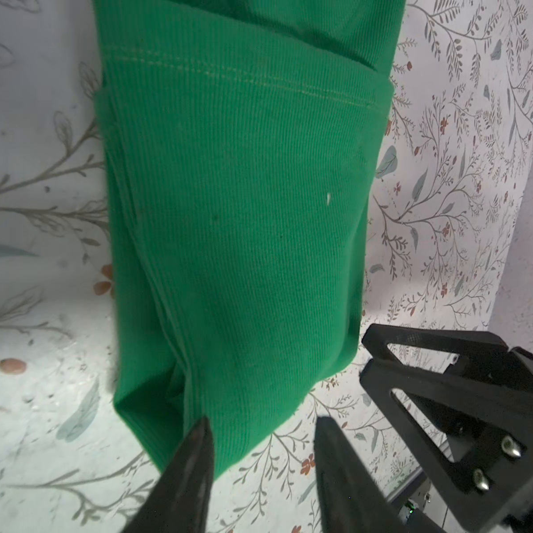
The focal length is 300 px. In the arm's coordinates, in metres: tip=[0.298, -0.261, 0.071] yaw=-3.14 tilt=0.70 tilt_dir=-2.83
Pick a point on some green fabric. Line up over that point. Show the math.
Green fabric: at (244, 98)
Going straight down, the gripper lands at: (227, 395)
Error right in the picture ≈ 0.021 m
Error up in the picture ≈ 0.101 m
Picture right, in the arm's axes = (cos(yaw), sin(yaw)) = (cos(-3.14), sin(-3.14)) = (-1.000, -0.002)
Picture up, in the arm's axes = (-sin(yaw), cos(yaw)) = (0.002, -1.000)
Move = error right · picture right + error up · picture up = 0.021 · (-1.000, -0.002) + 0.101 · (0.002, -1.000) = (-0.021, -0.101) m
Target = tip + move = (0.298, -0.261) + (-0.021, -0.101) = (0.277, -0.362) m
Distance to move = √((-0.021)² + (-0.101)²) = 0.103 m
Lined up before moving (within 0.02 m)? 0.103 ≥ 0.02, so no
